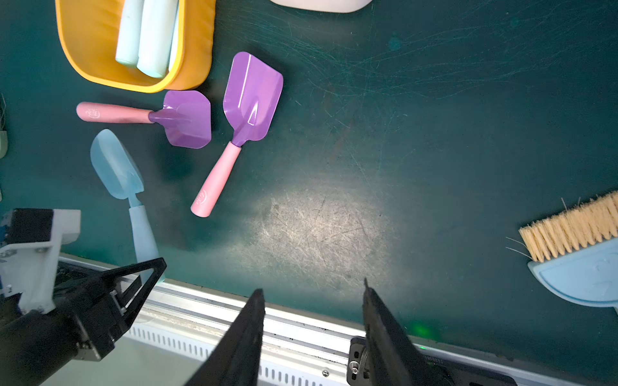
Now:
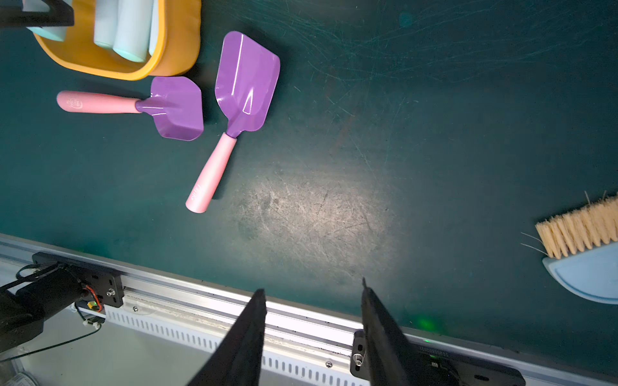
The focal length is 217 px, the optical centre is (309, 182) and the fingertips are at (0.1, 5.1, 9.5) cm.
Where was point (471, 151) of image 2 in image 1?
[457, 161]
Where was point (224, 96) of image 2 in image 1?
[231, 109]
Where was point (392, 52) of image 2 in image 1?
[383, 72]
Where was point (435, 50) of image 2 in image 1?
[421, 70]
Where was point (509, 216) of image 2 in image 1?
[494, 221]
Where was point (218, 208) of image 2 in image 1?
[221, 213]
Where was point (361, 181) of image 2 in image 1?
[356, 188]
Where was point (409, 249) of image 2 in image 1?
[403, 254]
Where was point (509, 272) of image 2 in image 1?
[497, 276]
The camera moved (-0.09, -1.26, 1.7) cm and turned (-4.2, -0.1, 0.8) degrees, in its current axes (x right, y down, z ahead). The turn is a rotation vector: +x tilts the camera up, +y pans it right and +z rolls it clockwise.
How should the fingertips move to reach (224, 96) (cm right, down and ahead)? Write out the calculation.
Same point in image 1: (231, 109)
Lens distortion: small
With the camera's turn undone = (231, 109) rotated by (4.2, 0.1, -0.8) degrees = (228, 92)
Shift in x = 228 - 224 = 4 px, too small to triangulate
Estimated depth ≈ 25.2 cm
Right of the camera ≈ -9.8 cm
Down from the camera ≈ -9.3 cm
From the fingertips = (right, down, depth) - fingertips = (-9.8, -9.3, 25.2) - (0.1, 5.1, 9.5) = (-9.9, -14.4, 15.7) cm
Between the fingers? no
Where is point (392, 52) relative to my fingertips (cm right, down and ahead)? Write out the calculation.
Same point in image 1: (383, 72)
Lens distortion: small
With the camera's turn undone = (383, 72) rotated by (4.2, 0.1, -0.8) degrees = (385, 50)
Shift in x = 385 - 392 = -7 px, too small to triangulate
Estimated depth ≈ 21.2 cm
Right of the camera ≈ 8.1 cm
Down from the camera ≈ -11.8 cm
From the fingertips = (right, down, depth) - fingertips = (8.1, -11.8, 21.2) - (0.1, 5.1, 9.5) = (8.0, -16.9, 11.7) cm
Between the fingers? no
